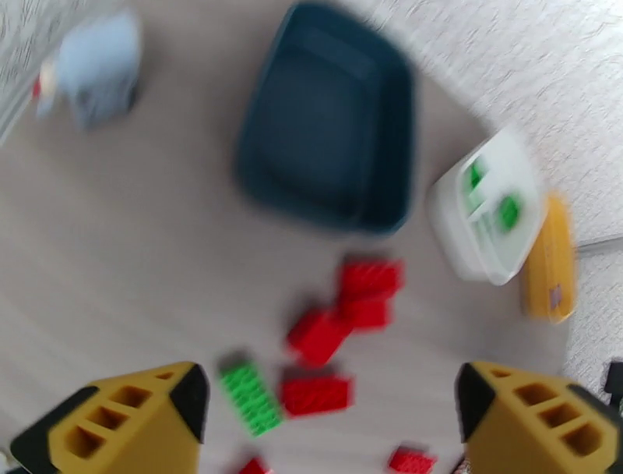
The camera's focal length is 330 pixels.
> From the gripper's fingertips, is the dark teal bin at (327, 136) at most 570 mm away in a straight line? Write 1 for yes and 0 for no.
1
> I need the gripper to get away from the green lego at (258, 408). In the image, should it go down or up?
up
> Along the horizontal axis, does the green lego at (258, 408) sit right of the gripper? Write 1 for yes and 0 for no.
0
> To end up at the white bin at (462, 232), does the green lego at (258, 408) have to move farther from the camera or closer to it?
farther
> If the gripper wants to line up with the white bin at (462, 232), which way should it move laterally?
right
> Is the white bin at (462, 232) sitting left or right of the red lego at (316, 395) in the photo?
right
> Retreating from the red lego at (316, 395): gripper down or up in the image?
up
